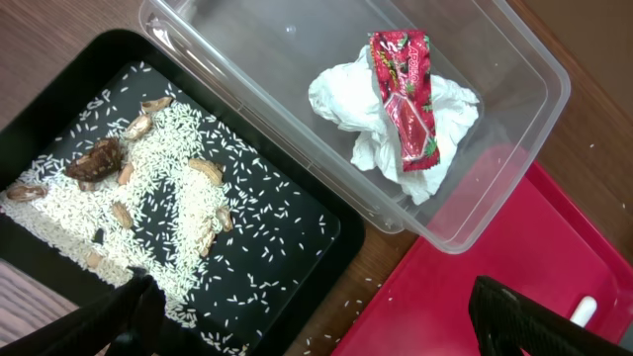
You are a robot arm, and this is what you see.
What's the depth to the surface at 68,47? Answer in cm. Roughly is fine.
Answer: 27 cm
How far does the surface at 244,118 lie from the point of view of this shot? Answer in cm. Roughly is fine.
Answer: 30 cm
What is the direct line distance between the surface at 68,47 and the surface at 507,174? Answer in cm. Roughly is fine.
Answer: 38 cm
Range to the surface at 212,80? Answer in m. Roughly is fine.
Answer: 0.29 m
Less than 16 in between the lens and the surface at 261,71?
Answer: Yep
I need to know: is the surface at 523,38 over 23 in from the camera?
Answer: Nope
